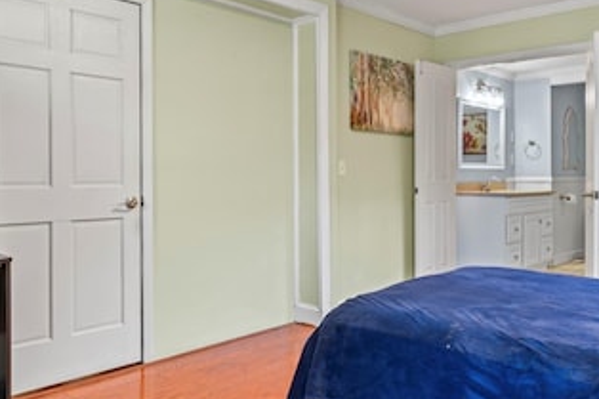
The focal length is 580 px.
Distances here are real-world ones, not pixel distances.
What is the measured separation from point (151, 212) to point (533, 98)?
18.9 feet

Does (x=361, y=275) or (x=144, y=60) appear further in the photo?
(x=361, y=275)

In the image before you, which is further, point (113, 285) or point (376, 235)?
point (376, 235)

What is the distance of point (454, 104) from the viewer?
548 cm

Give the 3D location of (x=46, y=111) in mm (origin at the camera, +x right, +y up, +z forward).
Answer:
(-1347, 472, 3045)

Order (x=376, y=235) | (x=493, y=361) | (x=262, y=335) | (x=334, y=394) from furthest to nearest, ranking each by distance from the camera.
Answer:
(x=376, y=235), (x=262, y=335), (x=334, y=394), (x=493, y=361)

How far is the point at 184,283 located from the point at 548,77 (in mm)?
5727

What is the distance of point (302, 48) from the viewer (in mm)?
4332

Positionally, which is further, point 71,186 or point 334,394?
point 71,186

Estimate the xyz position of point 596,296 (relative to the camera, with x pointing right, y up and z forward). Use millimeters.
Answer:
(1214, -393, 2392)

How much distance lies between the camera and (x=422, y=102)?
510 cm

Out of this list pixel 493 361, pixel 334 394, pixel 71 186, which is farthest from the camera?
pixel 71 186

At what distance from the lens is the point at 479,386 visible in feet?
5.97

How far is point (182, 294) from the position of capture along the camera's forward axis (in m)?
3.70

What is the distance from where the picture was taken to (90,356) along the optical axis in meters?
3.30

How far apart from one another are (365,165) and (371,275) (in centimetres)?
93

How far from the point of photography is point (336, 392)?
220cm

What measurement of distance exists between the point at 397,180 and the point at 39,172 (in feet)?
10.2

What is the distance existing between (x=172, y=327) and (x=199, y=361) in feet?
0.90

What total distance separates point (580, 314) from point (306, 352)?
1032mm

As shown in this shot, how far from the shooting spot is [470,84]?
22.2 ft

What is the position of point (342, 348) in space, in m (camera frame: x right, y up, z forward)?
(0.16, -0.56, 2.21)

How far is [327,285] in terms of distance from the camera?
4301mm
